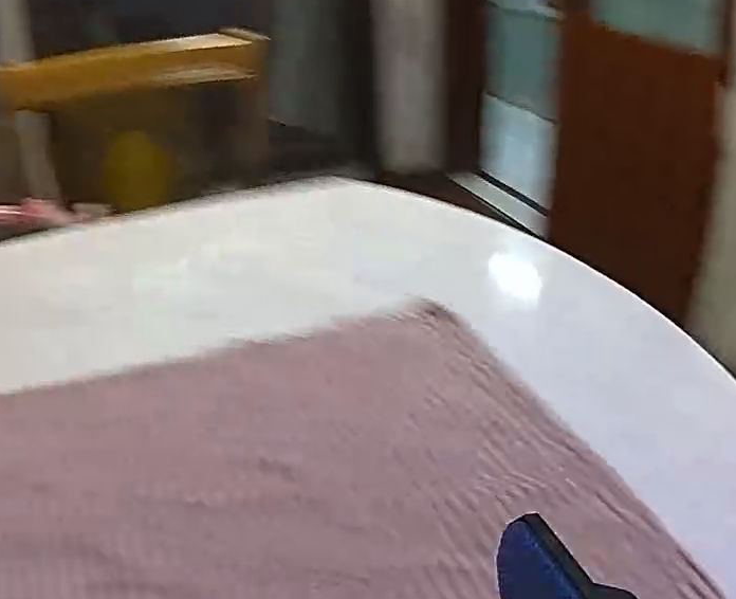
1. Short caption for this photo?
Cloth on a rounded table
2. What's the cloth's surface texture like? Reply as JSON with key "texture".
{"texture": "wrinkled"}
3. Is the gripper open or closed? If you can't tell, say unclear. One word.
Unclear
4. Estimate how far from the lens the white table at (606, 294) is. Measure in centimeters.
It's 62.3 centimetres away.
